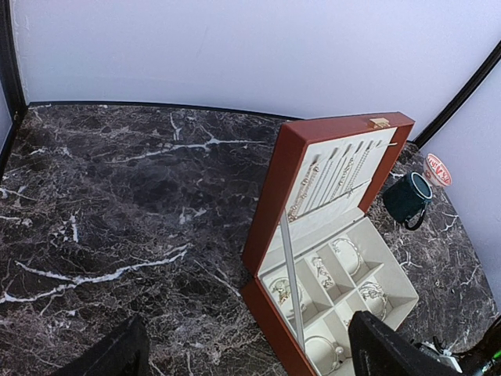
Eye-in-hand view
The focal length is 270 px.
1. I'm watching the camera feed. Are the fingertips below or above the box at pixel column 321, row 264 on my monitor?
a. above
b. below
b
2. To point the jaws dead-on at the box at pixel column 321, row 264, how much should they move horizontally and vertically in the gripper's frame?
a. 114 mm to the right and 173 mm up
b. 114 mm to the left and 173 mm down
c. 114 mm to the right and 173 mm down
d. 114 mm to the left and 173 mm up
c
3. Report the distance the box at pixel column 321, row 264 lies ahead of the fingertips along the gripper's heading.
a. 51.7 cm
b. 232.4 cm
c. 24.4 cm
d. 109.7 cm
c
